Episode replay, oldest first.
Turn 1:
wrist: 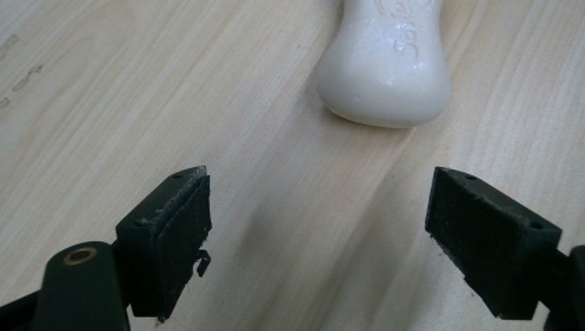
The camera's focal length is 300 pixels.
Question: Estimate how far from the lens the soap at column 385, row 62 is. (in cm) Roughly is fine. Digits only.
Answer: 11

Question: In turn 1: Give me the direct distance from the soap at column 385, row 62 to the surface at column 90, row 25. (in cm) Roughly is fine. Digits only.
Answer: 16

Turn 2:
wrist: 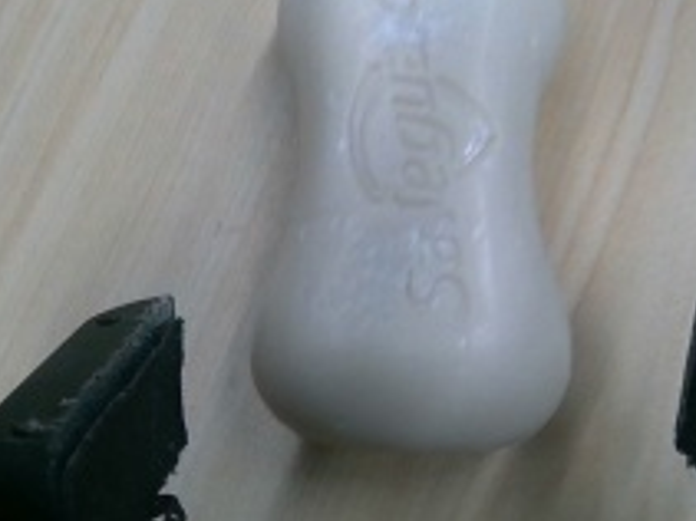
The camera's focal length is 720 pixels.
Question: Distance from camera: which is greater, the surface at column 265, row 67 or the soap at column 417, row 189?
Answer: surface at column 265, row 67

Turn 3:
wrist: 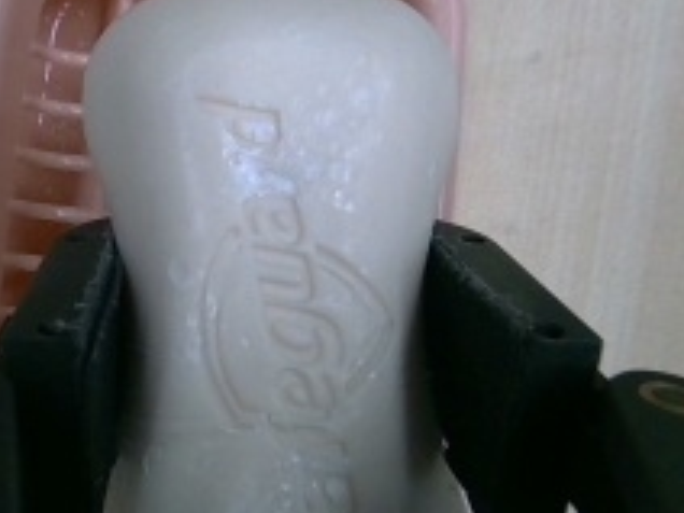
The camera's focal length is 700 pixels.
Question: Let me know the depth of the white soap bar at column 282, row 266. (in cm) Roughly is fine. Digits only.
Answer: 7

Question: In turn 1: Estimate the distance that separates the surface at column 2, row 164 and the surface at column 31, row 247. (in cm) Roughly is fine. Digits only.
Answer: 5

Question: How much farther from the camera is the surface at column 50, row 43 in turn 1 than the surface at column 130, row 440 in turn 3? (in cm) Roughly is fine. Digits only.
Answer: 9

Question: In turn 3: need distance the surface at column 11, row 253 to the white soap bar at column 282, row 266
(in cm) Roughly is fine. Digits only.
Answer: 7

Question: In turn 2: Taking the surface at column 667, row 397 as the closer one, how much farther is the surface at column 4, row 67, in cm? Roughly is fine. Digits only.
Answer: 4

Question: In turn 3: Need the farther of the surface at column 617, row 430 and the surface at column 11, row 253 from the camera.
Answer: surface at column 11, row 253

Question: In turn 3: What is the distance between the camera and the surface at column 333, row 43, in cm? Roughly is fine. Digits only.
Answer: 8

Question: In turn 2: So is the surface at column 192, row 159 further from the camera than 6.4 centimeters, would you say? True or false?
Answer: true

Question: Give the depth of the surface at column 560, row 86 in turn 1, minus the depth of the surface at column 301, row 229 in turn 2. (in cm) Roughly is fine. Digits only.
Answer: 2

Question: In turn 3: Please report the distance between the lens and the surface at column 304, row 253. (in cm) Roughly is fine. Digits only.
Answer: 7

